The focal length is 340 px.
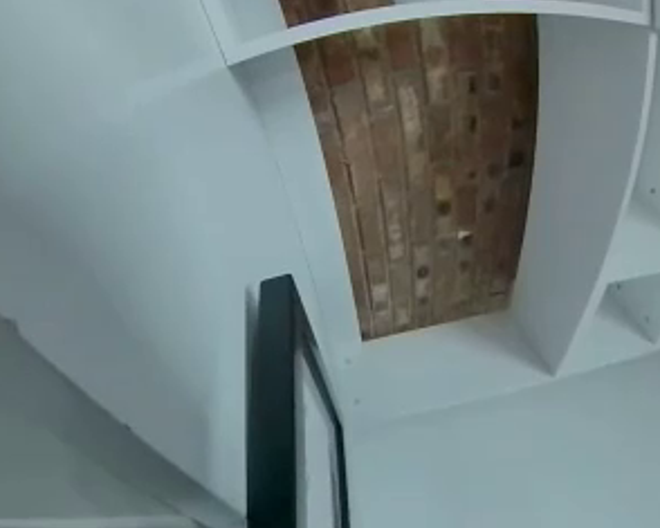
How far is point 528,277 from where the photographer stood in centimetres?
78.8

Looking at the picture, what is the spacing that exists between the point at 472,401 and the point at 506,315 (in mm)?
289

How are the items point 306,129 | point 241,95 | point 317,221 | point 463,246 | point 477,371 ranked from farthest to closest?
1. point 463,246
2. point 477,371
3. point 317,221
4. point 306,129
5. point 241,95

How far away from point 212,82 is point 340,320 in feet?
2.106

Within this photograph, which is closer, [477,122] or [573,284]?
[573,284]

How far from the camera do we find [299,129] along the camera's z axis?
58.4 centimetres

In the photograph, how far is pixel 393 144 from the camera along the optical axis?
0.714 metres

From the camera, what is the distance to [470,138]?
722 mm

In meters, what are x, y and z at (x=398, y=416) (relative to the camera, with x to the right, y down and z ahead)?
(0.164, 0.335, 0.712)

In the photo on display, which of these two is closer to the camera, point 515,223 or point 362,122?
point 362,122

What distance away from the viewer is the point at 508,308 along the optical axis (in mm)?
908

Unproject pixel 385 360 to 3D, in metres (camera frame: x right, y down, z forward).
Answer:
(0.146, 0.242, 0.853)

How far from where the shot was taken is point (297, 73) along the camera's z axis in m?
0.537

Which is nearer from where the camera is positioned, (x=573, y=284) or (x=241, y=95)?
(x=241, y=95)

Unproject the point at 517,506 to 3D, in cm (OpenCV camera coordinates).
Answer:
(41.3, 46.5, 54.9)

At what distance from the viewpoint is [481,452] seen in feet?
2.074

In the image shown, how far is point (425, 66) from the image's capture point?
63.4 centimetres

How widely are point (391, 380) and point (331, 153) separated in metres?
0.529

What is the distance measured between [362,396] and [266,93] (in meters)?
0.655

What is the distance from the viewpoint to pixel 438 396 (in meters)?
0.735

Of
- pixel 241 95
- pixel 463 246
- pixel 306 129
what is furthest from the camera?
pixel 463 246

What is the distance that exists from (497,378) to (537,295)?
0.215m

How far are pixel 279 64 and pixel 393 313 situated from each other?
69.1cm
